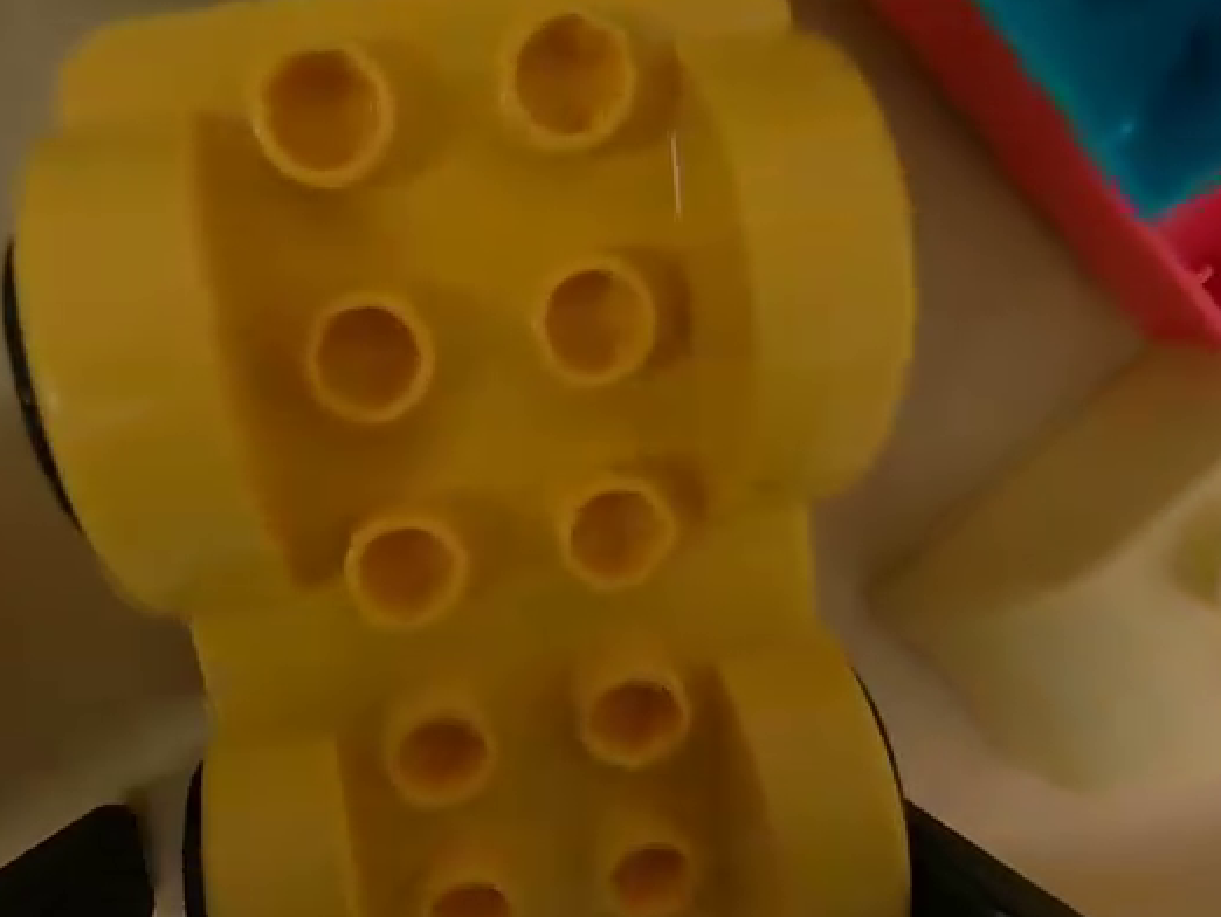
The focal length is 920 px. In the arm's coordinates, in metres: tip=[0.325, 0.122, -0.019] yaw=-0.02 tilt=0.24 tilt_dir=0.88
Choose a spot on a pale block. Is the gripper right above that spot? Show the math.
Pale block: at (1072, 595)
Going straight down, the gripper lands at: (499, 852)
Gap right in the picture ≈ 0.054 m
Gap up in the picture ≈ 0.029 m
Picture right, in the arm's axes = (cos(yaw), sin(yaw)) = (cos(-0.02), sin(-0.02)) = (1.000, -0.020)
Picture up, in the arm's axes = (-sin(yaw), cos(yaw)) = (0.020, 1.000)
Move = gap right · picture right + gap up · picture up = 0.054 · (1.000, -0.020) + 0.029 · (0.020, 1.000) = (0.055, 0.028) m
New position = tip + move = (0.325, 0.122) + (0.055, 0.028) = (0.380, 0.150) m
Length of the move = √(0.055² + 0.028²) = 0.062 m
Lined up (within 0.02 m)? 0.062 ≥ 0.02, so no
